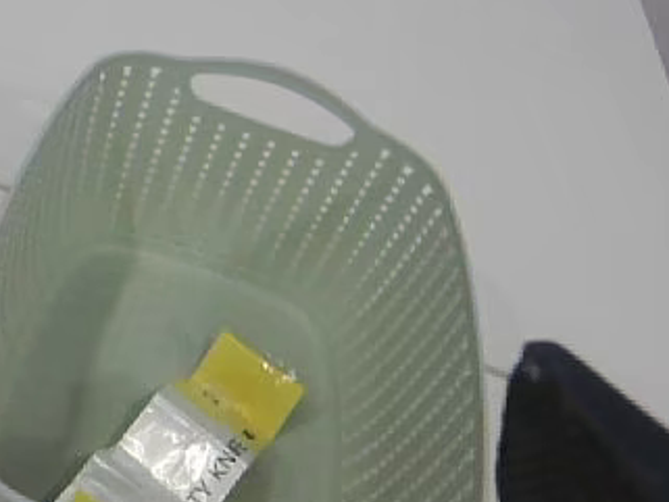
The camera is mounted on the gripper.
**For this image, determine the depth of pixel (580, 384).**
Relative to the camera, pixel (580, 384) sits at a depth of 10.8 cm.

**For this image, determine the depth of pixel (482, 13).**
Relative to the camera, pixel (482, 13) sits at a depth of 73.4 cm.

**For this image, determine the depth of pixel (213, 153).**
Relative to the camera, pixel (213, 153) sits at a depth of 41.7 cm.

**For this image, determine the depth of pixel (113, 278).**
Relative to the camera, pixel (113, 278) sits at a depth of 41.7 cm.

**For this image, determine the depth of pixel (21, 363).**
Relative to the camera, pixel (21, 363) sits at a depth of 36.8 cm.

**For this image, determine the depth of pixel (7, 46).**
Relative to the camera, pixel (7, 46) sits at a depth of 50.4 cm.

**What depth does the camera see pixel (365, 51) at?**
From where the picture was taken, pixel (365, 51) is about 63.4 cm away.

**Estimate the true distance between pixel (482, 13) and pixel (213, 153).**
Straight-line distance, pixel (482, 13) to pixel (213, 153): 37.7 cm.

